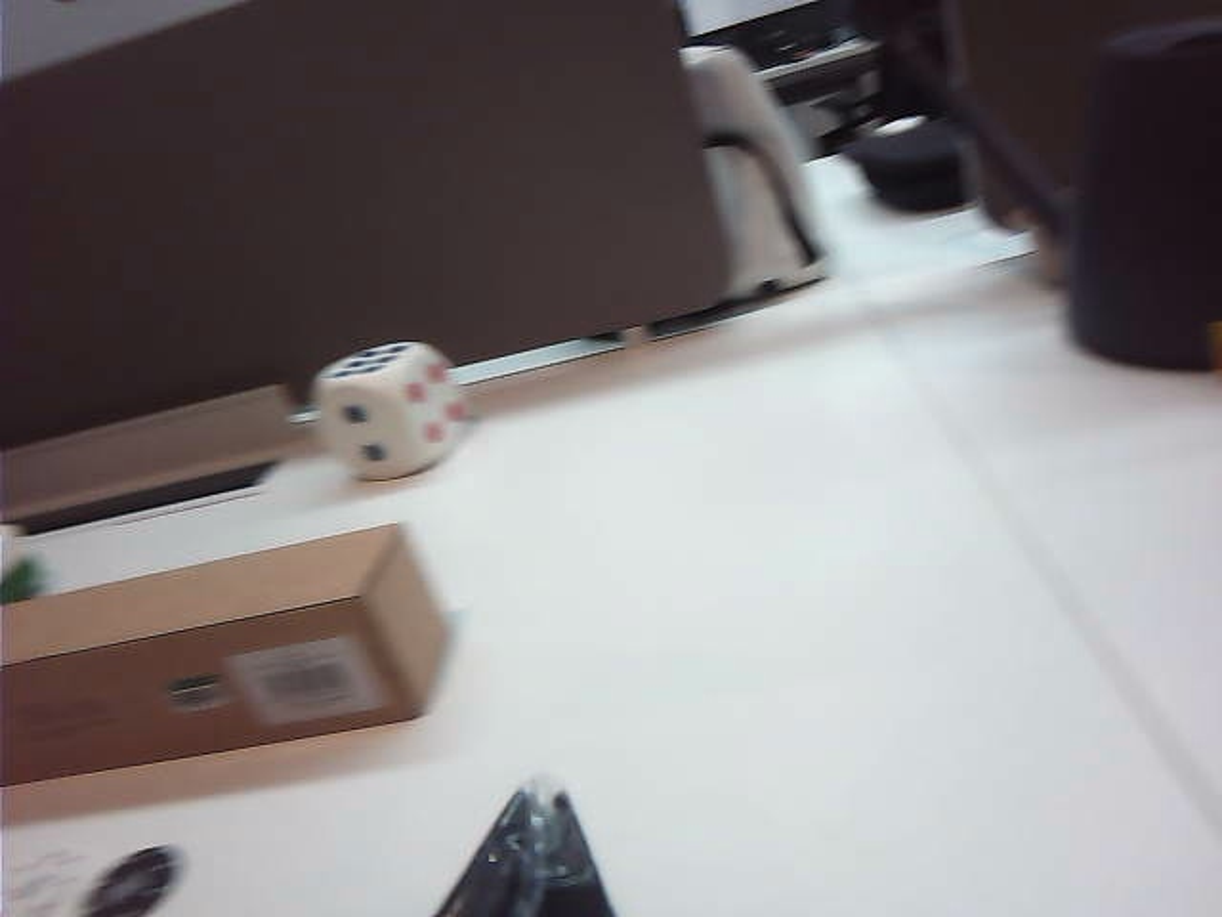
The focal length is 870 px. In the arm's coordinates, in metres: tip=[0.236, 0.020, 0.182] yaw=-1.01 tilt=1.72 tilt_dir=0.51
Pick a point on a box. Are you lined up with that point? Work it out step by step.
Box: pixel (312, 639)
Going straight down, the gripper lands: below the image
Offset right in the image ≈ -0.161 m
Offset up in the image ≈ 0.238 m
Image right, in the arm's axes = (cos(yaw), sin(yaw)) = (cos(-1.01), sin(-1.01)) = (0.532, -0.847)
Image up, in the arm's axes = (-sin(yaw), cos(yaw)) = (0.847, 0.532)
Move = offset right × image right + offset up × image up = -0.161 × (0.532, -0.847) + 0.238 × (0.847, 0.532) = (0.116, 0.263) m
Goal = tip + move = (0.236, 0.020) + (0.116, 0.263) = (0.352, 0.283) m
Distance to move = √(0.116² + 0.263²) = 0.287 m
Lined up (within 0.02 m)? 0.287 ≥ 0.02, so no
